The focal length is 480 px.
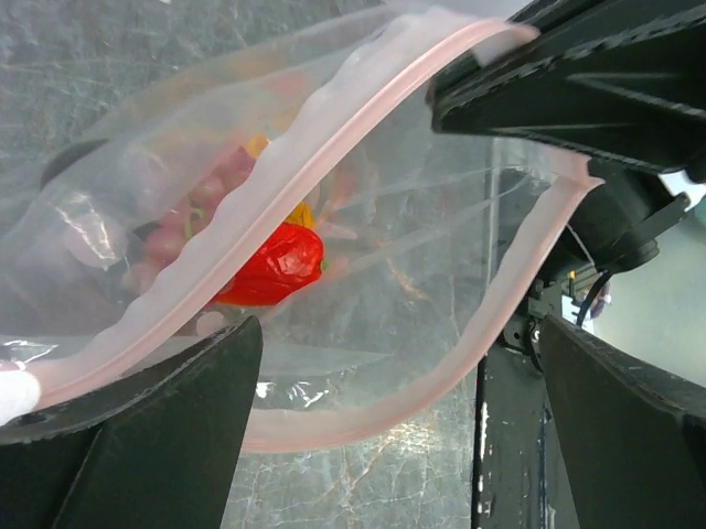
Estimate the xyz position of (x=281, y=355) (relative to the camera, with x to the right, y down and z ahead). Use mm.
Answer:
(-48, 62, 333)

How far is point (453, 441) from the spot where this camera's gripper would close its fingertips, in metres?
0.244

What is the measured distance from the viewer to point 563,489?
368 millimetres

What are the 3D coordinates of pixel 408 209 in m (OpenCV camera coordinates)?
(0.050, -0.049, 0.423)

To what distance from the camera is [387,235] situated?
0.405m

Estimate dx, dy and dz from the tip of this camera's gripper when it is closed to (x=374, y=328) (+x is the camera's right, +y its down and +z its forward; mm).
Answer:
(2, 31, 221)

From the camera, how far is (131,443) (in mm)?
81

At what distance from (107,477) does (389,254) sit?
0.334 metres

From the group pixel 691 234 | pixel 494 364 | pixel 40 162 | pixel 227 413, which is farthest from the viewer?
pixel 691 234

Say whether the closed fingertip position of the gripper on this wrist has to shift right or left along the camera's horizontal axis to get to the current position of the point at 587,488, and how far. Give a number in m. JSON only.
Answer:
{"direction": "right", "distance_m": 0.039}

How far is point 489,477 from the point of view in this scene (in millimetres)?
350

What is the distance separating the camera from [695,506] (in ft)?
0.209

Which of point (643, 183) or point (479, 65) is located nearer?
point (479, 65)

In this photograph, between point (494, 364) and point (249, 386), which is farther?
point (494, 364)

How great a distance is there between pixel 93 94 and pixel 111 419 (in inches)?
13.72

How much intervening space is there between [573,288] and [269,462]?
330mm

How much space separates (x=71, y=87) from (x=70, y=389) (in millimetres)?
310

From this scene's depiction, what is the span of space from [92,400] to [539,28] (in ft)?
0.416

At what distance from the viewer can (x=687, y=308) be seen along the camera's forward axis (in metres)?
0.527

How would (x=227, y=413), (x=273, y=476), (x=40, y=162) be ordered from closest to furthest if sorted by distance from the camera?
(x=227, y=413), (x=273, y=476), (x=40, y=162)

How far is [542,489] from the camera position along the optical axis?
362 millimetres

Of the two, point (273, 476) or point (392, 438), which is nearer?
point (273, 476)

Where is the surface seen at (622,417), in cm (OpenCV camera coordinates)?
(5.2, 3.0, 8.6)

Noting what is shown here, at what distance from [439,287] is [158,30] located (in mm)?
310

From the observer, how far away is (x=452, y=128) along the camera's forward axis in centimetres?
13.2

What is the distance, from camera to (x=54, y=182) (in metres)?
0.319

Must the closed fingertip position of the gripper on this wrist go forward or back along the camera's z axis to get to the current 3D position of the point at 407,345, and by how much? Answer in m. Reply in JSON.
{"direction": "forward", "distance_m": 0.225}
